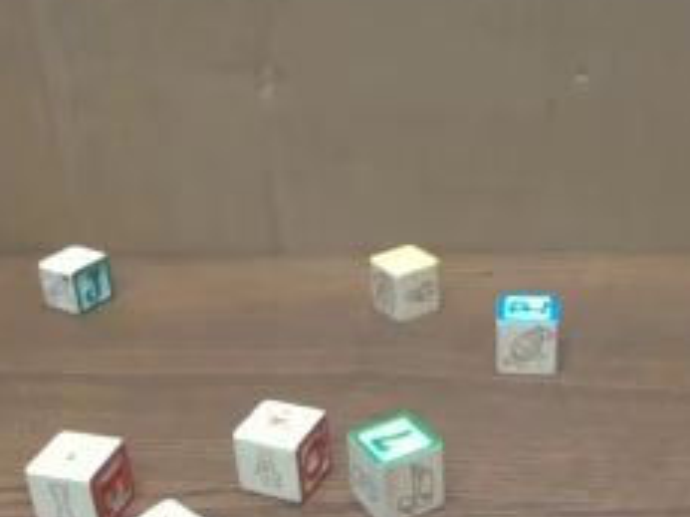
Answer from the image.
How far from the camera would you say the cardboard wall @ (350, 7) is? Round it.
Approx. 58 centimetres.
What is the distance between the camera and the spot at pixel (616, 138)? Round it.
Approx. 59 centimetres.
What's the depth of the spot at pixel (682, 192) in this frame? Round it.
Approx. 59 centimetres.
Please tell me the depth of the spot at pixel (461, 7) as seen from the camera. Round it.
Approx. 57 centimetres.
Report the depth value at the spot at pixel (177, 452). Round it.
Approx. 45 centimetres.
